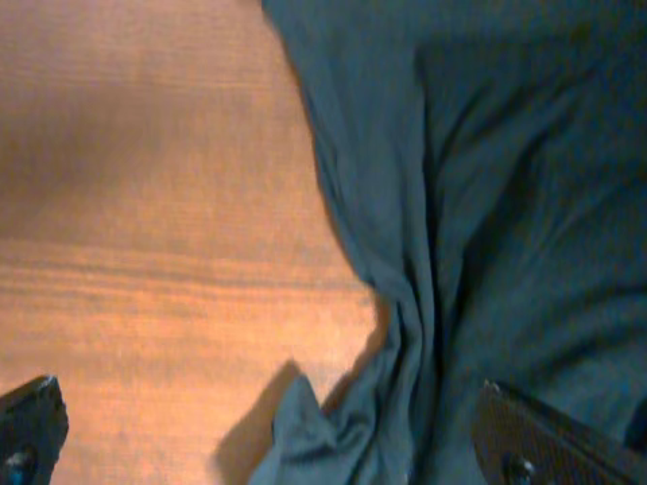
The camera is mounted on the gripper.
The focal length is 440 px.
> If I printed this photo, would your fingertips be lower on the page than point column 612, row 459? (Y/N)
N.
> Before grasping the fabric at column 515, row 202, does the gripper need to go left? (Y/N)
N.
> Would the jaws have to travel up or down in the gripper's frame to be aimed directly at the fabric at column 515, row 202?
Down.
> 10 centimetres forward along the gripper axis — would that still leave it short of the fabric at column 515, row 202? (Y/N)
Y.
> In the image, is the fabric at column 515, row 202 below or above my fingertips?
Above.
